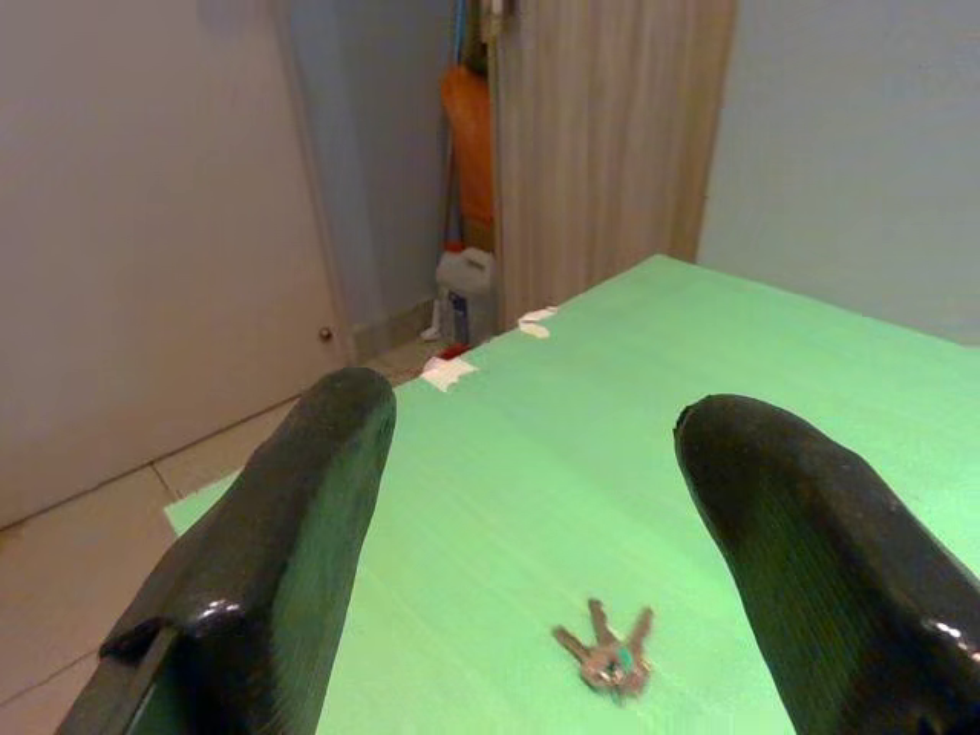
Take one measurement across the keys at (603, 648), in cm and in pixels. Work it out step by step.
Actual size ~ 4.4 cm
Opposite edges: (559, 642), (644, 654)
Apparent size = sqrt((644 - 559)**2 + (654 - 642)**2) = 86 px
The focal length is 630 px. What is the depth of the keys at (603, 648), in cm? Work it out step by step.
Distance from the camera = focal length * actual size / apparent size = 630 * 4.4 / 86 = 32.2 cm
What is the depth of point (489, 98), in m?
1.083
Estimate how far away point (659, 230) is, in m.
0.876
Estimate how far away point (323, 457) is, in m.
0.074
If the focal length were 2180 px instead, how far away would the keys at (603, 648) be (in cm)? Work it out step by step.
Distance from the camera = focal length * actual size / apparent size = 2180 * 4.4 / 86 = 111.5 cm
